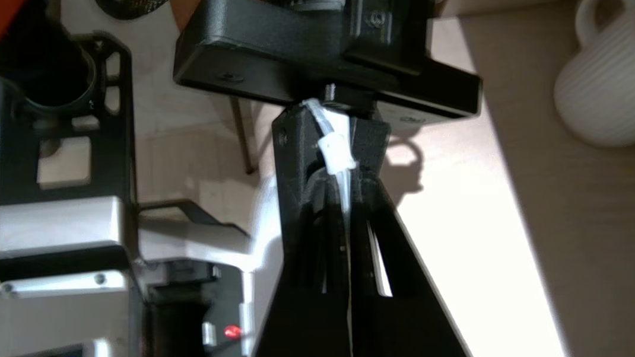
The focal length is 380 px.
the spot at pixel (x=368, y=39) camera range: 12.0 cm
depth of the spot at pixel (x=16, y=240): 41.1 cm
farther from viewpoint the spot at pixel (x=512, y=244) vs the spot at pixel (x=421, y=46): The spot at pixel (x=512, y=244)
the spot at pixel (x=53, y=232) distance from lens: 41.7 cm
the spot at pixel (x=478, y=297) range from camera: 30.3 cm
